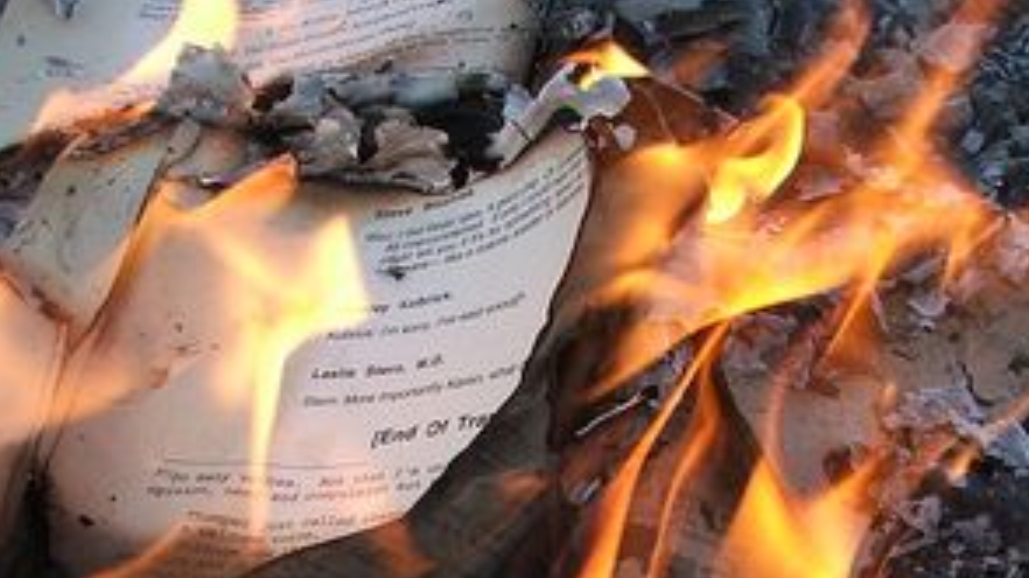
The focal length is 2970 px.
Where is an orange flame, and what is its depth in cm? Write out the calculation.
Location: (281, 313)
Edges: (250, 530), (288, 166)
Size in the image = sqrt((288 - 250)**2 + (530 - 166)**2) = 366 px
Physical size ~ 9.2 cm
Depth = focal length * physical size / size in the image = 2970 * 9.2 / 366 = 74.7 cm
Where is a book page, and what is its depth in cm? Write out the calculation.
Location: (330, 387)
Edges: (57, 534), (582, 176)
Size in the image = sqrt((582 - 57)**2 + (534 - 176)**2) = 635 px
Physical size ~ 15.5 cm
Depth = focal length * physical size / size in the image = 2970 * 15.5 / 635 = 72.5 cm
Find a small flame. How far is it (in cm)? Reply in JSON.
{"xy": [190, 15], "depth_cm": 85.9}
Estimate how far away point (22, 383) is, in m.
0.724
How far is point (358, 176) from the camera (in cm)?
77.0
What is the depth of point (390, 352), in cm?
72.6
